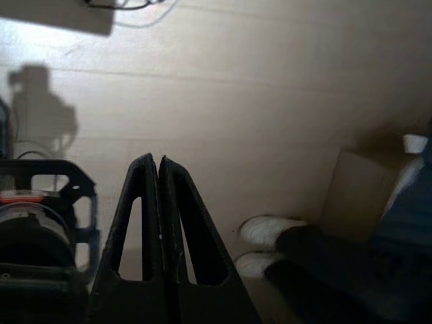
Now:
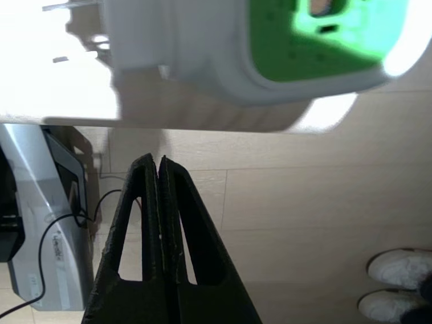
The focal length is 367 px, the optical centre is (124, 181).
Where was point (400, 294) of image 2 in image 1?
[263, 254]
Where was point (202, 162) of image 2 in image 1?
[109, 131]
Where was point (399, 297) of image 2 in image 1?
[263, 256]
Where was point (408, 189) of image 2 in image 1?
[266, 164]
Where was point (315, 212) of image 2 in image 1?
[200, 181]
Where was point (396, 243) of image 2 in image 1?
[259, 210]
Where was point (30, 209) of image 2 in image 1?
out of view
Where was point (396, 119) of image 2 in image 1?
[257, 106]
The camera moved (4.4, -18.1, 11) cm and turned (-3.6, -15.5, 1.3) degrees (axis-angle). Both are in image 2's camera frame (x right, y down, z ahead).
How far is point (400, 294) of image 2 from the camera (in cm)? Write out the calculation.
Same point in image 1: (263, 254)
Lens distortion: too large to triangulate
Depth by eye ≈ 117.6 cm
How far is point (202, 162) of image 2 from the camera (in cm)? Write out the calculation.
Same point in image 1: (109, 131)
Lens distortion: small
With the camera's turn undone = (109, 131) rotated by (3.6, 15.5, -1.3) degrees = (209, 105)
Parallax in y = 105 - 162 = -57 px
Pixels from centre = 105 - 181 = -76 px
Depth = (focal length * move down - pixels from centre * move ahead) / parallax = (367 * (-18.1) - (-76) * 11) / (-57) = (-6642.7 - (-836)) / (-57) = -5806.7 / (-57) = 101.9 cm
